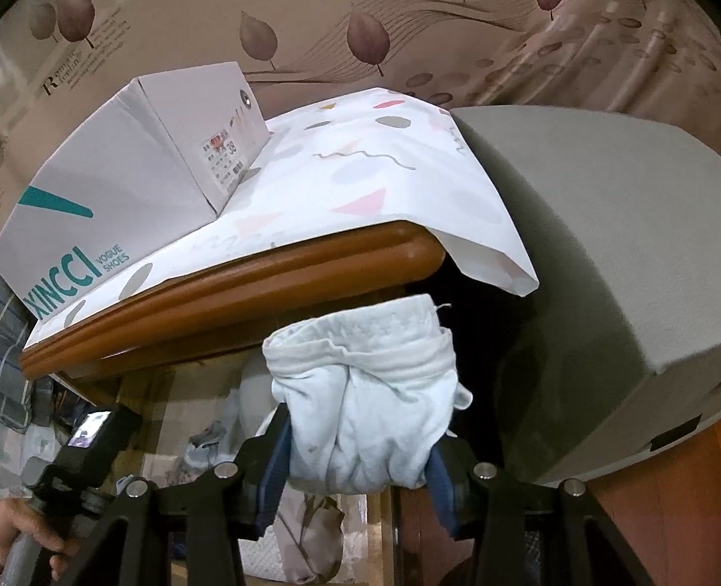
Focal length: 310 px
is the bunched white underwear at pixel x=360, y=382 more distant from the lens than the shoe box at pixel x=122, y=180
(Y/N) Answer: N.
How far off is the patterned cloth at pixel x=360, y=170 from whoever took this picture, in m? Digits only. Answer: 0.166
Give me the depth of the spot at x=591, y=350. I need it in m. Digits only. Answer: 0.127
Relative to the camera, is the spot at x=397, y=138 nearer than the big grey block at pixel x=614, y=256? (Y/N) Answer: N.
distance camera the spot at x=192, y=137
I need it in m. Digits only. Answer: 0.165
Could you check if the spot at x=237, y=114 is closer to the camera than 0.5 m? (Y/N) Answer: Y.
